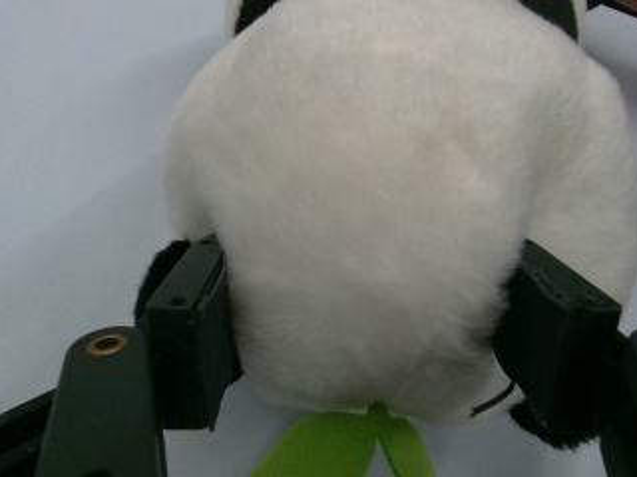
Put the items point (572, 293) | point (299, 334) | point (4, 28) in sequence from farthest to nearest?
1. point (4, 28)
2. point (299, 334)
3. point (572, 293)

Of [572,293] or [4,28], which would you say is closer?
[572,293]

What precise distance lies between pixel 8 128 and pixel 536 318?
0.227 metres

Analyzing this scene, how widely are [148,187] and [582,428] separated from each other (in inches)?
7.06

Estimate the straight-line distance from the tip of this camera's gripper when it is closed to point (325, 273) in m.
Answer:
0.032

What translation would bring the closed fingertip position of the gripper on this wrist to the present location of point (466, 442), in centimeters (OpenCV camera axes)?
(4.1, 6.4, 3.7)

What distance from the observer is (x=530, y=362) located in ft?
0.242

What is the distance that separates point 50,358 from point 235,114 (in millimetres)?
110

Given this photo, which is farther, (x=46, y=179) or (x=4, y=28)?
(x=4, y=28)

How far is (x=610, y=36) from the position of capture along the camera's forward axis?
0.405 metres

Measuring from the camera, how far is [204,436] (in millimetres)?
135

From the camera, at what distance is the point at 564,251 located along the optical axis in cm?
9.3

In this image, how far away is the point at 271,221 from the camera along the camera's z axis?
0.280ft

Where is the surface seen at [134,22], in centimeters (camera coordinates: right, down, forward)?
(-11.5, -13.5, 26.9)

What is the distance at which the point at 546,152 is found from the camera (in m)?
0.084

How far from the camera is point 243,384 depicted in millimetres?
147

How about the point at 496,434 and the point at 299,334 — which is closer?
the point at 299,334

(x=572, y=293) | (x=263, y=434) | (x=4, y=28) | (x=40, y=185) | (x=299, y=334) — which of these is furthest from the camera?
(x=4, y=28)

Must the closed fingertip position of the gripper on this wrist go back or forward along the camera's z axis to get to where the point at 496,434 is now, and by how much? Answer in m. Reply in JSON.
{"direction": "forward", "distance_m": 0.041}

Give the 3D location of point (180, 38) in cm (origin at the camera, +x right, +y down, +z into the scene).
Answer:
(-8.6, -12.4, 26.8)

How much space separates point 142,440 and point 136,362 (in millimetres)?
15

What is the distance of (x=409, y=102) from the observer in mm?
78

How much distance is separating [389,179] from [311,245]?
0.063 feet

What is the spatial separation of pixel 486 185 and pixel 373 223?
0.022m

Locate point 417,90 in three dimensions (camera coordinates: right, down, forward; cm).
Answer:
(1.8, -2.7, 7.8)

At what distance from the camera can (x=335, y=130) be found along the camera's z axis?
0.080m

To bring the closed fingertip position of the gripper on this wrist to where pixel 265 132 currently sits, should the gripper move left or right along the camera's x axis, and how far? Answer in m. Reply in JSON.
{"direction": "left", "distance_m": 0.021}
